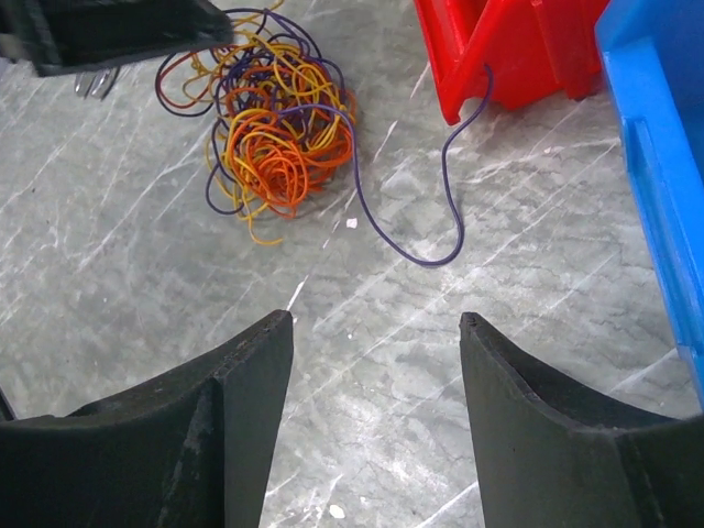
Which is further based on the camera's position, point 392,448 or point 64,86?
point 64,86

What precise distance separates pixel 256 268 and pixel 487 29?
18.3 centimetres

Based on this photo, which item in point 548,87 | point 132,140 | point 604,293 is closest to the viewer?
point 604,293

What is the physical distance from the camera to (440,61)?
0.213 metres

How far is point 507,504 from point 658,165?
0.111 meters

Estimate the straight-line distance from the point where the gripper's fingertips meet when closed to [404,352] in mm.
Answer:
82

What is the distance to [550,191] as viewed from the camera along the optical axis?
0.206 metres

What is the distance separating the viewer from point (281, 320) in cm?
13.5

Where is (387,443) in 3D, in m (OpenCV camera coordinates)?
(0.017, 0.083, 0.219)

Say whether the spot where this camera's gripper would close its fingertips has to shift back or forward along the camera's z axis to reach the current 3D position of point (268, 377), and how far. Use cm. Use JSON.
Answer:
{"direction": "back", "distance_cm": 2.8}

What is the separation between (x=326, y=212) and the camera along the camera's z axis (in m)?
0.270

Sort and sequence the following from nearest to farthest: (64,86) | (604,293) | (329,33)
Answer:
1. (604,293)
2. (329,33)
3. (64,86)

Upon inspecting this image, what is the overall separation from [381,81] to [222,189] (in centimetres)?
12.5

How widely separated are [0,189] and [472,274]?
0.486 m

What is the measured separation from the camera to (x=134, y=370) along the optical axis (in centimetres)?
32.4

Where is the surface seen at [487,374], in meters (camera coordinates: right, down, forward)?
(0.029, 0.024, 0.101)

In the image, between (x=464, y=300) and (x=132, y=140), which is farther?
(x=132, y=140)

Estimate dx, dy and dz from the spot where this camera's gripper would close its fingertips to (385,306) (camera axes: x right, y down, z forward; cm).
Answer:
(1.0, 0.3, 8.8)

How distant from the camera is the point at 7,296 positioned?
433 millimetres

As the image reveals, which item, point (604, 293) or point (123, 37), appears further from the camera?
point (123, 37)

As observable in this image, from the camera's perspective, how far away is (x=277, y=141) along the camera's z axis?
0.262 m

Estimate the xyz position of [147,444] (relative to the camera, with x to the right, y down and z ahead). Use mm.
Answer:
(-26, 24, 64)

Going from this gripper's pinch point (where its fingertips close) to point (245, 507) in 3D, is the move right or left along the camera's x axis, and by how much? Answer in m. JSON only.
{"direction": "left", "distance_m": 0.030}

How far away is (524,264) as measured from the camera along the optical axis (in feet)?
0.673

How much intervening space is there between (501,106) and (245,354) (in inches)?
7.24

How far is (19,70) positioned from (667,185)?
0.625 m

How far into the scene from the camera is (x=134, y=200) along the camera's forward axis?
0.368m
